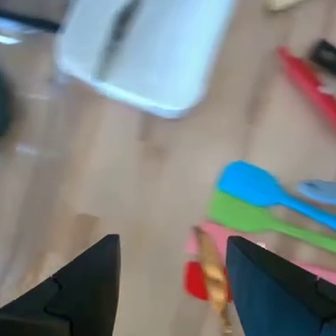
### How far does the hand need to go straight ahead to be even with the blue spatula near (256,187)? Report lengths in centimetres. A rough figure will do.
Roughly 25 cm.

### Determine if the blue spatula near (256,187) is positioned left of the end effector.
No.

